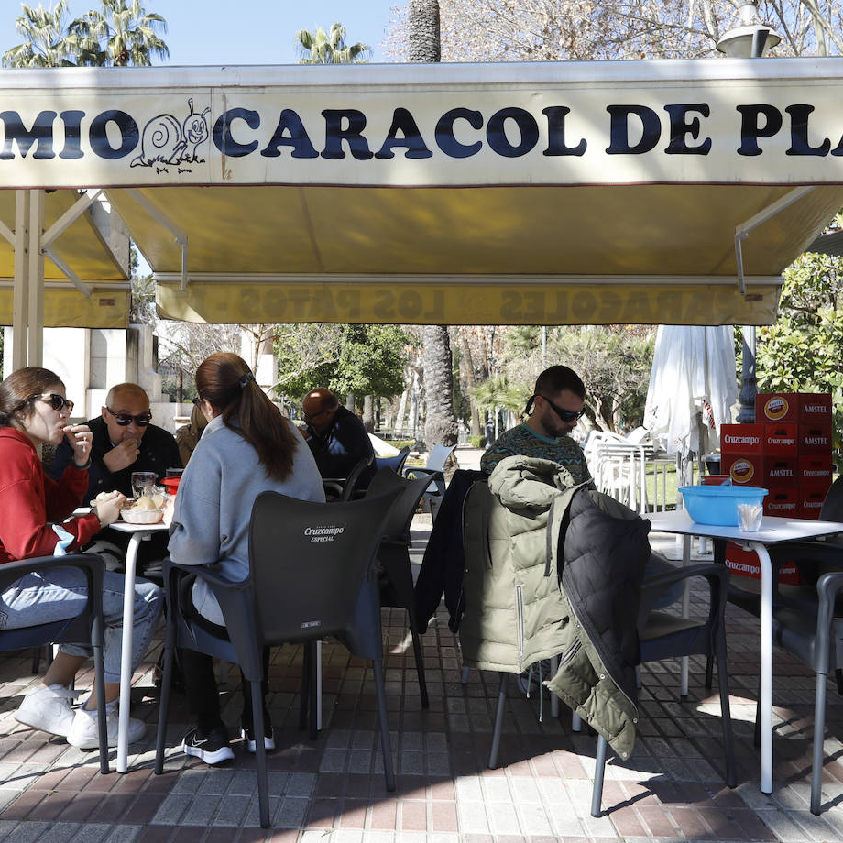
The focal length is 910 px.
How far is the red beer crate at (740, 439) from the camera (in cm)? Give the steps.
Opposite edges: (720, 438), (765, 438)
Physical size: about 35.5 cm
Apparent size = 765 - 720 = 45 px
Distance = focal length * physical size / apparent size = 910 * 35.5 / 45 = 717.9 cm
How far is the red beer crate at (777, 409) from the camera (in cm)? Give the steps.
Opposite edges: (755, 406), (799, 406)
Physical size: about 33.9 cm
Apparent size = 799 - 755 = 44 px
Distance = focal length * physical size / apparent size = 910 * 33.9 / 44 = 701.1 cm
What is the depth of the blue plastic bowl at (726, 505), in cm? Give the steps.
Opposite edges: (679, 490), (767, 492)
Physical size: about 32.8 cm
Apparent size = sqrt((767 - 679)^2 + (492 - 490)^2) = 88 px
Distance = focal length * physical size / apparent size = 910 * 32.8 / 88 = 339.2 cm
